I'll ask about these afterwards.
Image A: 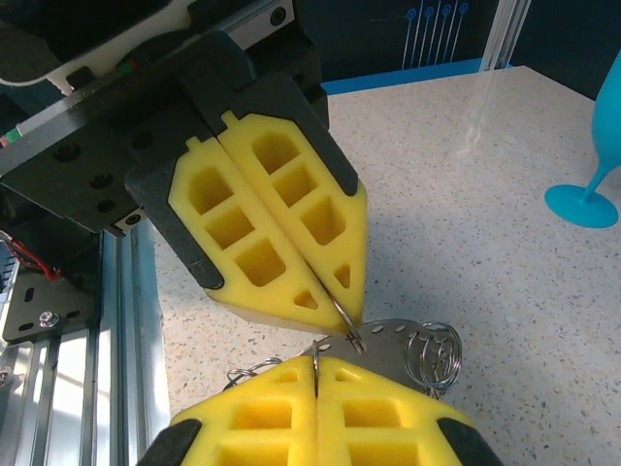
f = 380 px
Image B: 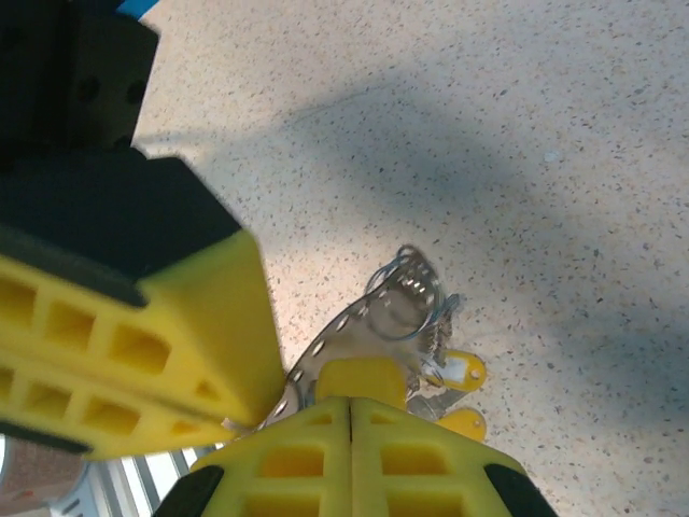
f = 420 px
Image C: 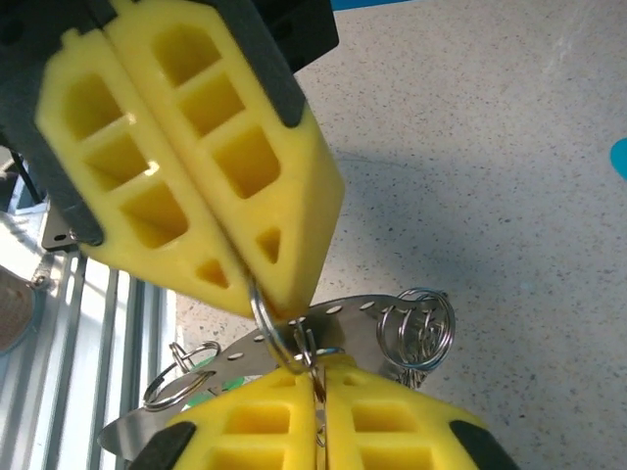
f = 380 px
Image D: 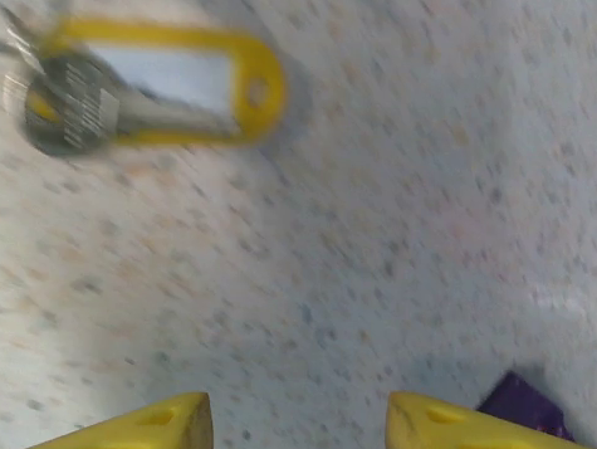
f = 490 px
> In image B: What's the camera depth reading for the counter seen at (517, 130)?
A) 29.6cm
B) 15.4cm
A) 29.6cm
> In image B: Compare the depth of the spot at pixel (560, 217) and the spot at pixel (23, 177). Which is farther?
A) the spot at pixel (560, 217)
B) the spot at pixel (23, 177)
A) the spot at pixel (560, 217)
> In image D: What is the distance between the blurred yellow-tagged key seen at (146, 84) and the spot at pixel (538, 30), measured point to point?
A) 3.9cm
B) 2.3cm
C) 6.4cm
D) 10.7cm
D) 10.7cm
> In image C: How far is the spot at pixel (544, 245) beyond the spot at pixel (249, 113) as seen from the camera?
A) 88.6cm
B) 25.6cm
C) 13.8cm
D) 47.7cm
B) 25.6cm
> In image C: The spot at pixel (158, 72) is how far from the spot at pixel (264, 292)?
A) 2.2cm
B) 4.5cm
B) 4.5cm
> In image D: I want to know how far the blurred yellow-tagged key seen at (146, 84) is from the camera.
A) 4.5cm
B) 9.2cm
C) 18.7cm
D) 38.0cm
B) 9.2cm
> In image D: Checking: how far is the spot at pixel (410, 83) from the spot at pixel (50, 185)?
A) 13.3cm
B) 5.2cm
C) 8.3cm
C) 8.3cm
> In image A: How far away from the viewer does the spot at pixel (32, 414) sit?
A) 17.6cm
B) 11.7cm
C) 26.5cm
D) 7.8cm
C) 26.5cm
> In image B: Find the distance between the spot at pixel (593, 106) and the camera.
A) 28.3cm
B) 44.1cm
A) 28.3cm
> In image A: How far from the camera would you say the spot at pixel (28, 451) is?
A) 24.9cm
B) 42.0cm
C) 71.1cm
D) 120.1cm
A) 24.9cm
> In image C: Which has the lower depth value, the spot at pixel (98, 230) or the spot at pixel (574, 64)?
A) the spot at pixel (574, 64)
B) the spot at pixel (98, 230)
B) the spot at pixel (98, 230)
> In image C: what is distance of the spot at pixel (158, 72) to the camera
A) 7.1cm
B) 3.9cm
A) 7.1cm
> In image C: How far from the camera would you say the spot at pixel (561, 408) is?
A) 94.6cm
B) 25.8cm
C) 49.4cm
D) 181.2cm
B) 25.8cm
